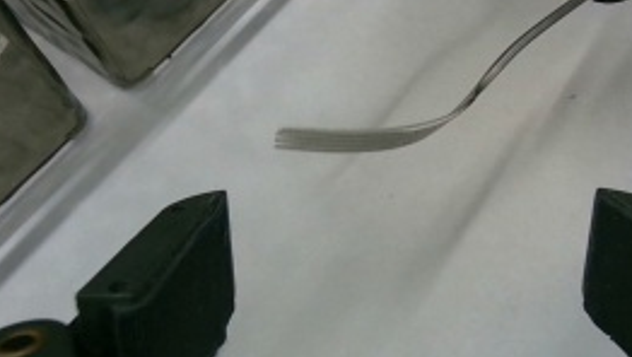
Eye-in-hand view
**Question:** Where in the image do you see a fork, and how far from the camera (in inches)?
**Answer:** 370,141, 8.8 in

